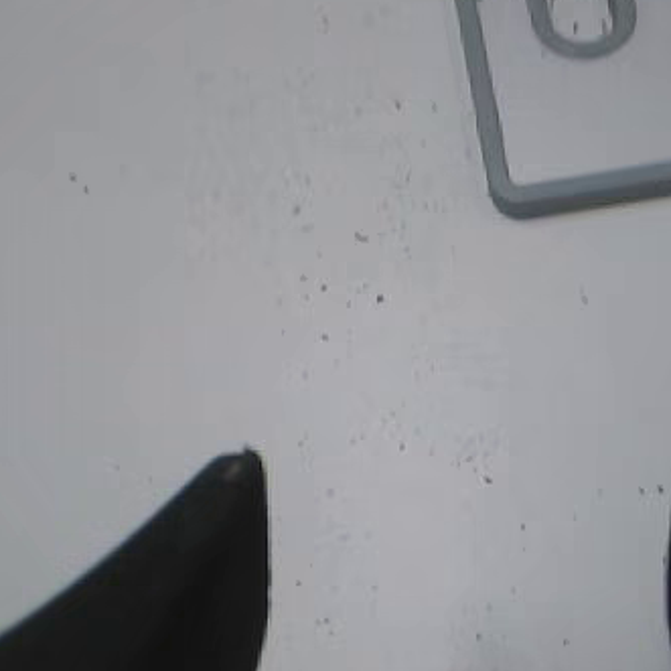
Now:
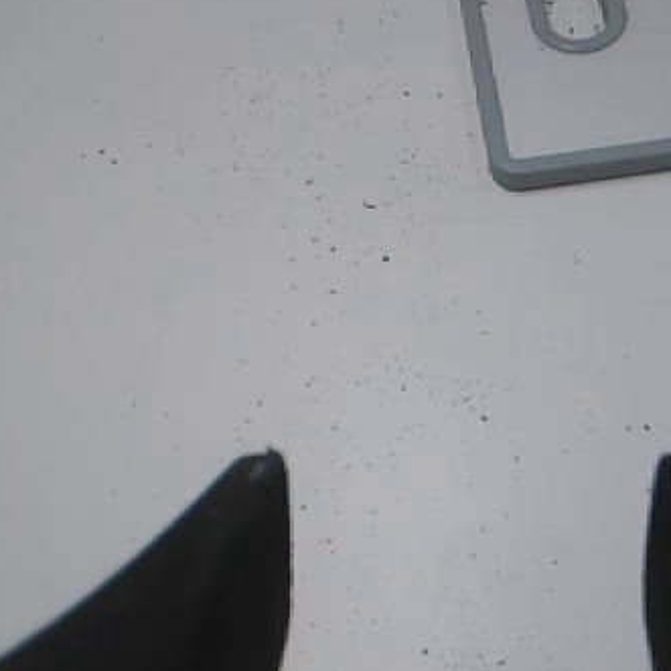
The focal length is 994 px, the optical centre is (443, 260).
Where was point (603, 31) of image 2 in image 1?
[609, 31]
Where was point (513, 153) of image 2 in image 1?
[515, 177]
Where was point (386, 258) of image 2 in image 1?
[380, 298]
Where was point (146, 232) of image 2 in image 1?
[124, 270]
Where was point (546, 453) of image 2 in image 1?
[554, 517]
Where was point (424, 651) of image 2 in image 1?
out of view
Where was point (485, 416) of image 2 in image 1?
[489, 476]
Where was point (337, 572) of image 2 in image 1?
[336, 652]
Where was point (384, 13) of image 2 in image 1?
[372, 11]
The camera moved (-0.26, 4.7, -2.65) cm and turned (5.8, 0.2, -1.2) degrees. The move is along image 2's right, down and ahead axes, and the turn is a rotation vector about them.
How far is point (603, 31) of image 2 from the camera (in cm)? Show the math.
Match in image 1: (609, 31)
Lens distortion: small
With the camera's turn undone = (609, 31) rotated by (-5.8, -0.2, 1.2) degrees = (606, 138)
Disparity in y = 138 - 31 = 107 px
Pixels from centre = 138 - 260 = -122 px
Depth = (focal length · move down - pixels from centre · move ahead) / disparity = (994 · 4.7 - (-122) · (-2.65)) / 107 = (4671.8 - 323.3) / 107 = 4348.5 / 107 = 40.6 cm
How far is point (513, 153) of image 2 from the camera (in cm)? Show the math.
Match in image 1: (515, 177)
Lens distortion: small
With the camera's turn undone = (515, 177) rotated by (-5.8, -0.2, 1.2) degrees = (512, 279)
Disparity in y = 279 - 153 = 126 px
Pixels from centre = 279 - 260 = 19 px
Depth = (focal length · move down - pixels from centre · move ahead) / disparity = (994 · 4.7 - 19 · (-2.65)) / 126 = (4671.8 - (-50.35)) / 126 = 4722.15 / 126 = 37.5 cm
